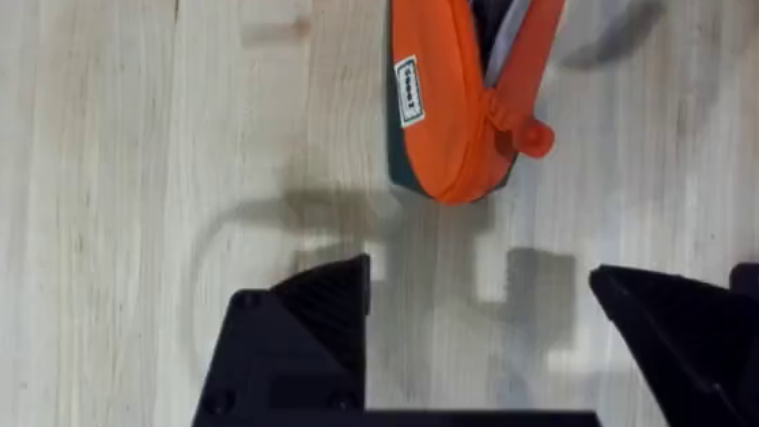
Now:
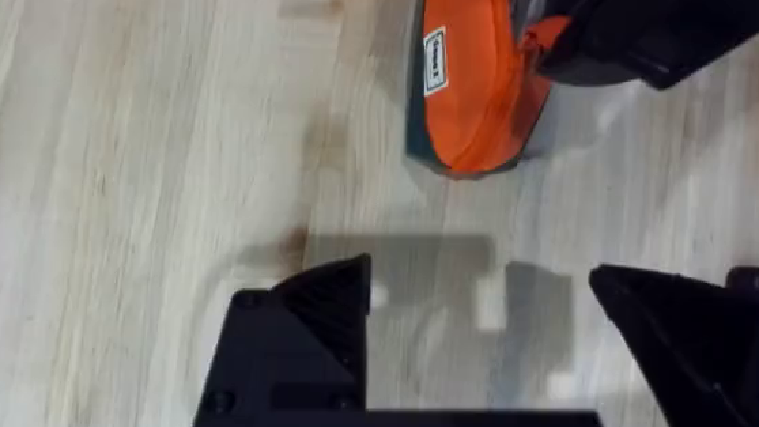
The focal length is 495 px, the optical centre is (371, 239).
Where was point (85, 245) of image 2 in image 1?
[70, 306]
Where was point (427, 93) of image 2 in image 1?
[405, 124]
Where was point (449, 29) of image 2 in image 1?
[419, 60]
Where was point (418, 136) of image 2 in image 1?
[400, 166]
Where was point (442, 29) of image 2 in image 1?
[413, 58]
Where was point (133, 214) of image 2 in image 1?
[116, 269]
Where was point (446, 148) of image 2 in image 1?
[431, 182]
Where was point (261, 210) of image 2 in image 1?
[247, 253]
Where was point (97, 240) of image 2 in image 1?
[82, 299]
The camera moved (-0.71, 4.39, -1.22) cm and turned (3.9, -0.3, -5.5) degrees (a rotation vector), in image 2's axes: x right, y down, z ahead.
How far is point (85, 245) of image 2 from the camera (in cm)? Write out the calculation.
Same point in image 1: (70, 306)
Lens distortion: small
Without the rotation = (70, 306) rotated by (-3.9, 0.3, 5.5) degrees = (64, 311)
Disparity in y = 311 − 245 = 66 px
Pixels from centre = 311 − 239 = 72 px
Depth = (focal length × move down − pixels from centre × move ahead) / disparity = (495 × 4.39 − 72 × (-1.22)) / 66 = (2173.05 − (-87.84)) / 66 = 2260.89 / 66 = 34.3 cm
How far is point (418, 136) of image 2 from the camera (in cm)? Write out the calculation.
Same point in image 1: (400, 166)
Lens distortion: small
Without the rotation = (400, 166) rotated by (-3.9, 0.3, 5.5) degrees = (408, 203)
Disparity in y = 203 − 136 = 67 px
Pixels from centre = 203 − 239 = -36 px
Depth = (focal length × move down − pixels from centre × move ahead) / disparity = (495 × 4.39 − (-36) × (-1.22)) / 67 = (2173.05 − 43.92) / 67 = 2129.13 / 67 = 31.8 cm
